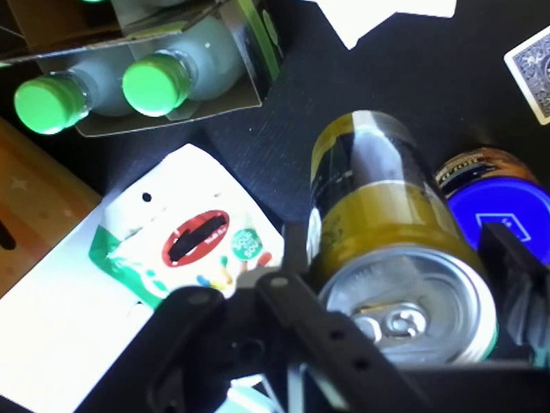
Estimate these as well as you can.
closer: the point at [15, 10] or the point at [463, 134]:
point at [15, 10]
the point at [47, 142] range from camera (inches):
17.3
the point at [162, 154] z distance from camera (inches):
16.9
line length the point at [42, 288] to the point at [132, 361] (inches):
18.3
